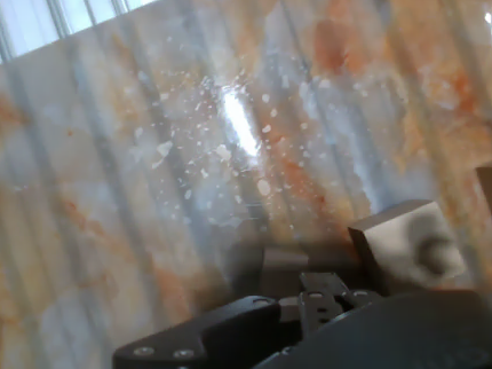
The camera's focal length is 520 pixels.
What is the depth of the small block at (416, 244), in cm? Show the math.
Actual size ≈ 5.8 cm
Edges: (366, 266), (450, 231)
Size in pixels = √((450 - 366)² + (266 - 231)²) = 91 px
Depth = focal length · actual size / size in pixels = 520 · 5.8 / 91 = 33.1 cm
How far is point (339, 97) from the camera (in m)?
0.379
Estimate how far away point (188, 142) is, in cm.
37.7
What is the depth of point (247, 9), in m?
0.381
